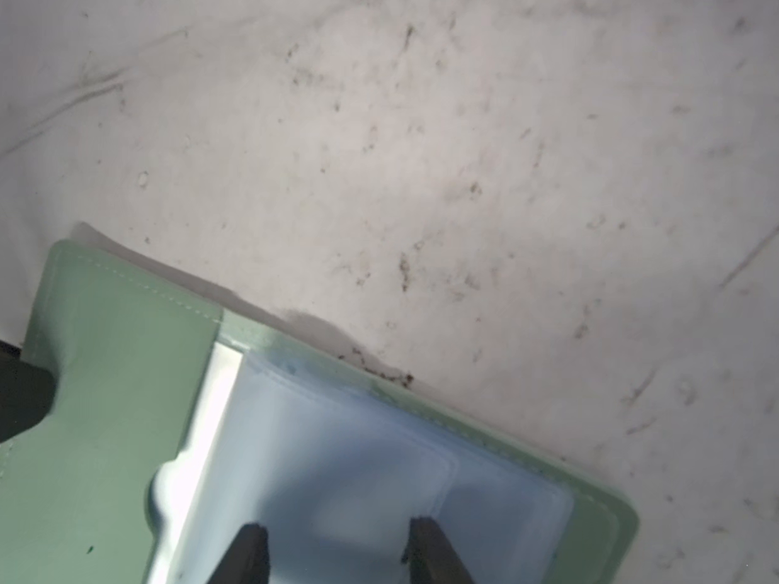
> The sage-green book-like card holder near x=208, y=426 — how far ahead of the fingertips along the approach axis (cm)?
2.7
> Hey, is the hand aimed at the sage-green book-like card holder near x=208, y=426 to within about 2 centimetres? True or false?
false
